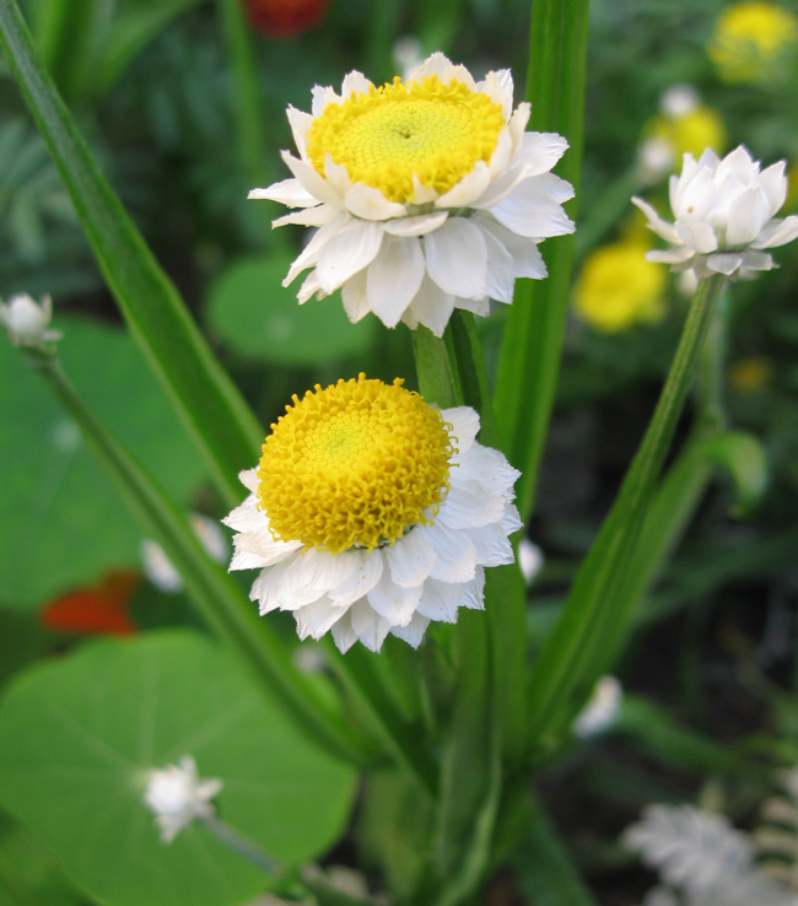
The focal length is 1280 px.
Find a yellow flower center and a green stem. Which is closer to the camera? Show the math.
Yellow flower center: pixel (406, 135), depth ~ 7.8 cm
Green stem: pixel (610, 555), depth ~ 9.9 cm
Depths: 7.8 < 9.9
Answer: yellow flower center
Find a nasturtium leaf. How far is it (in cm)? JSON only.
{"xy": [280, 317], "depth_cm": 19.1}
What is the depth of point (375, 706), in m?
0.103
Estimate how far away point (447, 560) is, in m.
0.080
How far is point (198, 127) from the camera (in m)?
0.207
